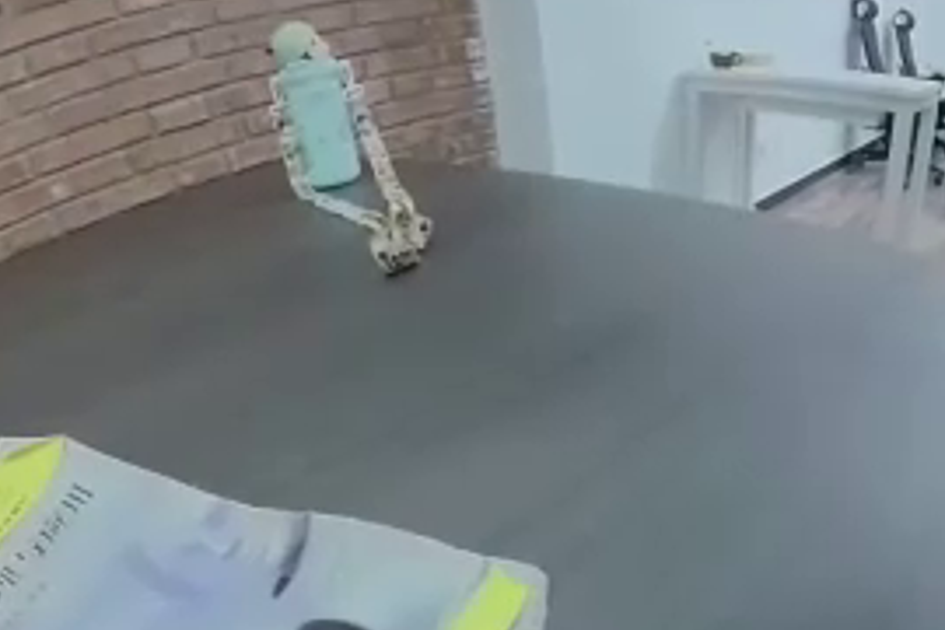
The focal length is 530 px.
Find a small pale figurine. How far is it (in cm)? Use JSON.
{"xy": [320, 106], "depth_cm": 70.2}
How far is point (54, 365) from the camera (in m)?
0.407
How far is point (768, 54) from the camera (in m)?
2.076
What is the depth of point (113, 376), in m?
0.361
